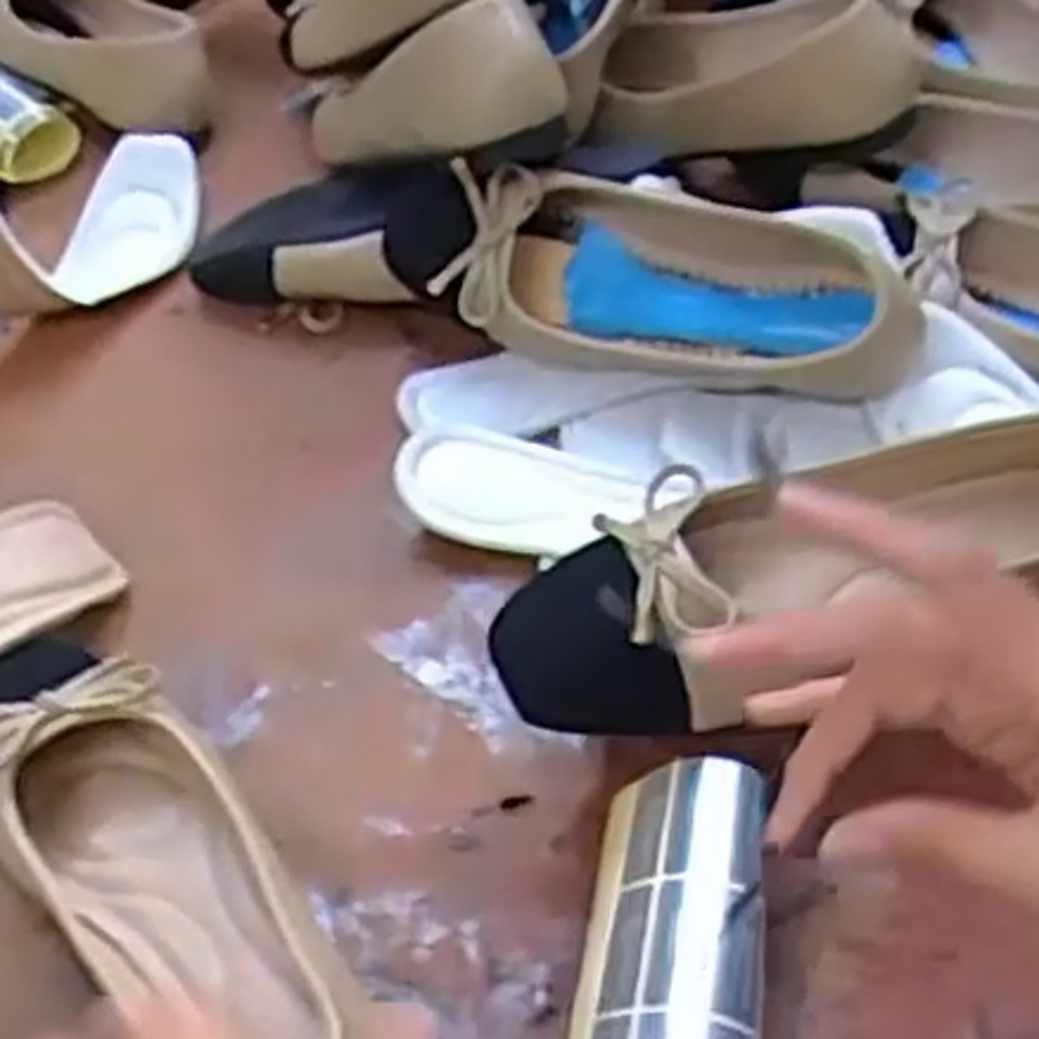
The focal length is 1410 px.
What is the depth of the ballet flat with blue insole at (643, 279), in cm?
62.1
